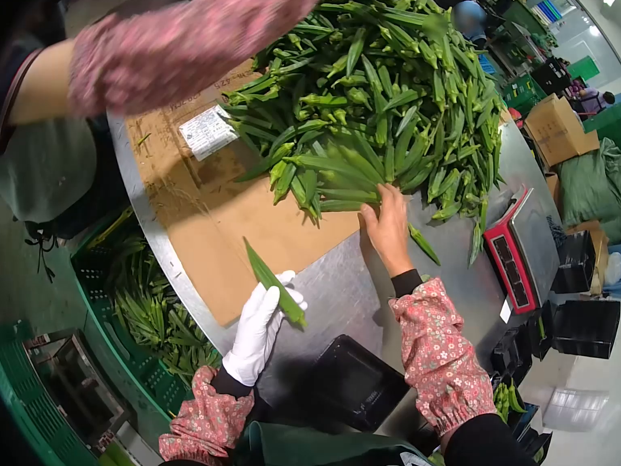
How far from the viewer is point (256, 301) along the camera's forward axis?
330 mm

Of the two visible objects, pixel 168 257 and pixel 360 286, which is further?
pixel 360 286

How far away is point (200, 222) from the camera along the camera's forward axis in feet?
1.334

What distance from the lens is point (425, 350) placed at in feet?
0.999

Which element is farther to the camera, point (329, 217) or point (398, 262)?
point (329, 217)

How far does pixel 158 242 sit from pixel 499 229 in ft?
2.453

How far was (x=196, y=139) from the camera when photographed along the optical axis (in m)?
0.427

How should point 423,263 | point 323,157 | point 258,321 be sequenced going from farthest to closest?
point 423,263 > point 323,157 > point 258,321

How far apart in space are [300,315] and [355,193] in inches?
9.40

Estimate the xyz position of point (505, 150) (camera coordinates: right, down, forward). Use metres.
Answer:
(0.678, -0.300, 0.646)

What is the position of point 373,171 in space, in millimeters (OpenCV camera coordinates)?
(116, -114, 444)

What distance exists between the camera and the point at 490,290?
531 millimetres

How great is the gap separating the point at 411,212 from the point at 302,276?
27.1 cm

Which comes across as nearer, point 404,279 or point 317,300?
point 404,279

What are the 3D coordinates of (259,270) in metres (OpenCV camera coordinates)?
(-0.071, 0.052, 0.342)

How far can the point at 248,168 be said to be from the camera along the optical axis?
1.437 ft

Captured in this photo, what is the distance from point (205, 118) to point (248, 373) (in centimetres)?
46.2

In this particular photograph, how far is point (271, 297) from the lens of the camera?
0.325 m

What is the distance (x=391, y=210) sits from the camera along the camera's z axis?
399 mm

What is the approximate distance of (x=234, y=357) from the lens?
299 millimetres

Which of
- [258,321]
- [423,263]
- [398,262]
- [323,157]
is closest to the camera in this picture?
[258,321]

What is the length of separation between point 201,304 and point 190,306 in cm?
2.2

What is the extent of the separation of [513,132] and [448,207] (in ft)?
2.012
